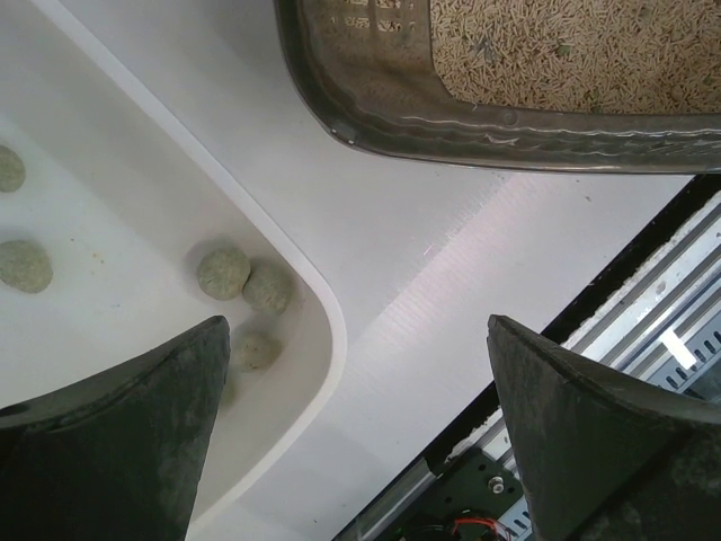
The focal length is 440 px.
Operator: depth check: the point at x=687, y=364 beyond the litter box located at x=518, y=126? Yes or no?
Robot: Yes
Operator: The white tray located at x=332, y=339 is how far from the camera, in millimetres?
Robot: It's 233 millimetres away.
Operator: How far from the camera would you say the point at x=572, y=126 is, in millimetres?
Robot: Looks like 215 millimetres.
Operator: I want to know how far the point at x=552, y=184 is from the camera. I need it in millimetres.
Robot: 316 millimetres, roughly.
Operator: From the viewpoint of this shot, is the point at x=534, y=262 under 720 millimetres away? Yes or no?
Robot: Yes
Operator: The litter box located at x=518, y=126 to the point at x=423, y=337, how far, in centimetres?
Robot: About 17.3 centimetres apart.
